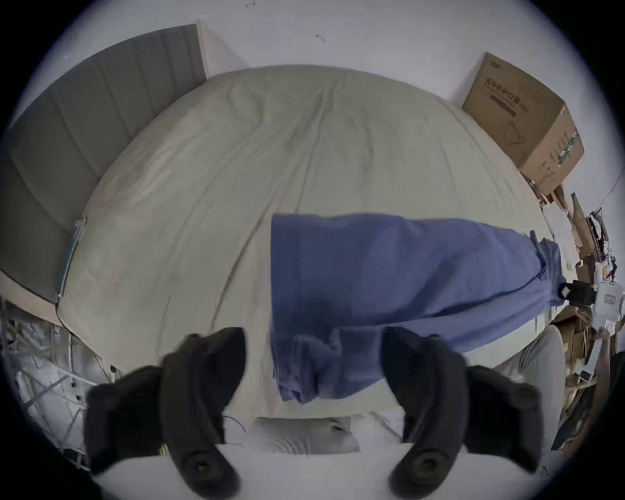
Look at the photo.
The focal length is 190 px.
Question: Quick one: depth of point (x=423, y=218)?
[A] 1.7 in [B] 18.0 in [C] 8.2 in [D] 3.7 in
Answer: [C]

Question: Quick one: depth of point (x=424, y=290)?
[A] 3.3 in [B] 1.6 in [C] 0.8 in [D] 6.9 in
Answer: [D]

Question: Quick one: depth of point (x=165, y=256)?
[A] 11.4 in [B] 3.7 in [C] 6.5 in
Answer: [C]

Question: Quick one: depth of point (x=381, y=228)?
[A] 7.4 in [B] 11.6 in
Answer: [A]

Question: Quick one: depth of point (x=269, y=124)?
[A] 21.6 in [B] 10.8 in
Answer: [B]

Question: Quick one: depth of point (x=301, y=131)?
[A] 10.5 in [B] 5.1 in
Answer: [A]

